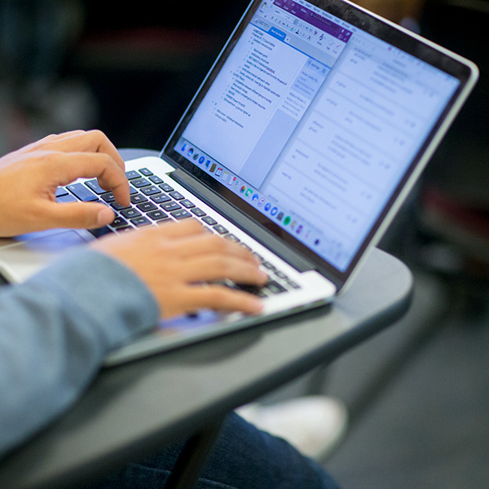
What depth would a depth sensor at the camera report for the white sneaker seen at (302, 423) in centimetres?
119.4 centimetres.
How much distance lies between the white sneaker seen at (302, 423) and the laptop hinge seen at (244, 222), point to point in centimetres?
48.1 centimetres.
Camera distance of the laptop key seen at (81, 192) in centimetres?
80.2 centimetres.
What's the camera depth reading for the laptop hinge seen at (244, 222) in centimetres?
78.8 centimetres.
